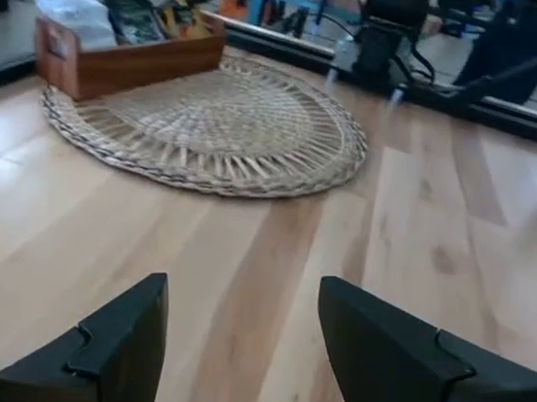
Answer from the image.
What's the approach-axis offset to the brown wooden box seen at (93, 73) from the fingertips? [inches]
Looks like 14.7 in.

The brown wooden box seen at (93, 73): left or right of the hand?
Left, that's it.

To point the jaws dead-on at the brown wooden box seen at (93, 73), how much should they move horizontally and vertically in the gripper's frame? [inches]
It's 5.6 in to the left and 2.2 in up in the gripper's frame.

